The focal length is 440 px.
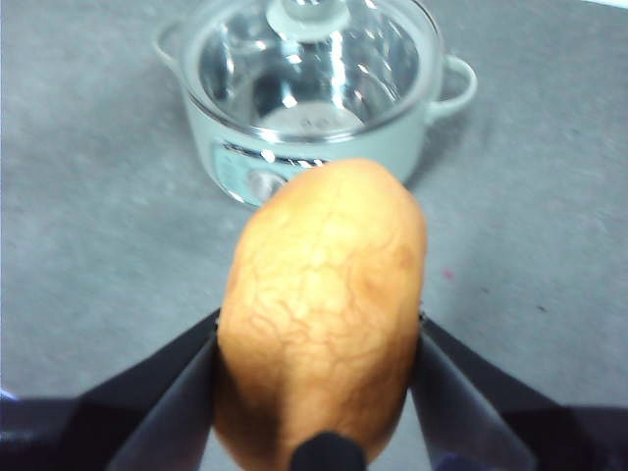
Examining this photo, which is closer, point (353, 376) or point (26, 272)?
point (353, 376)

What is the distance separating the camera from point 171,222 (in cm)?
46.5

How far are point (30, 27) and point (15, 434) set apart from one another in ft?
2.490

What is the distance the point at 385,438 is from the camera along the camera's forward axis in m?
0.097

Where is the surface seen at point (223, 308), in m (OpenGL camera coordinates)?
(-0.024, -0.018, -0.106)

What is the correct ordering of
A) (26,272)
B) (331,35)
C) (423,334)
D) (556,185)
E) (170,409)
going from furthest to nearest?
(556,185), (26,272), (331,35), (423,334), (170,409)

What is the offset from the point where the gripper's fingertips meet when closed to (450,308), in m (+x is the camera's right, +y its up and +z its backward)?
(0.122, -0.044, -0.284)

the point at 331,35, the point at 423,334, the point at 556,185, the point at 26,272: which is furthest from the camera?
the point at 556,185

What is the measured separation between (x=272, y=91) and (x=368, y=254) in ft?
1.503

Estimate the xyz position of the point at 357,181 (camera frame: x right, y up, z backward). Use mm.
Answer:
(9, 13, -108)

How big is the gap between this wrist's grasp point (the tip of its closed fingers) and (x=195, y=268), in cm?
32.8

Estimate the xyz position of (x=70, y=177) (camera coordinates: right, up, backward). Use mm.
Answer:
(-279, 63, -492)

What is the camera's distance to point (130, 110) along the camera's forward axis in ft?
1.791

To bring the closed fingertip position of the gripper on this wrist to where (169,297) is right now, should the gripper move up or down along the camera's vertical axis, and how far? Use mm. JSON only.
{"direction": "down", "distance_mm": 35}

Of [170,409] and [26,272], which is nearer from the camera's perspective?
[170,409]

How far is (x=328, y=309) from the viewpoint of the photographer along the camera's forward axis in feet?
0.293

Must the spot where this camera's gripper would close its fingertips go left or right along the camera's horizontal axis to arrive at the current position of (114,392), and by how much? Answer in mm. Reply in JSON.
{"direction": "left", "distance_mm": 38}

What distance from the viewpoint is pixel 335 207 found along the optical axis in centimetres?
10.1

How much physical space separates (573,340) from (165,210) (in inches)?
16.47

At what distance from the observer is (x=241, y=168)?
0.381 metres

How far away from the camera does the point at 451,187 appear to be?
1.608 ft

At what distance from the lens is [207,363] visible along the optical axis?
0.347ft

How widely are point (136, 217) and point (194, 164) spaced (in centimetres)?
8.8

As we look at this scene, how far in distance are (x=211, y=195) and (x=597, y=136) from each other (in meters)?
0.456

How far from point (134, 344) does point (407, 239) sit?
0.361 meters

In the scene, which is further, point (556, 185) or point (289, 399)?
point (556, 185)

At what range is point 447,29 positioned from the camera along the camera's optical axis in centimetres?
63.3
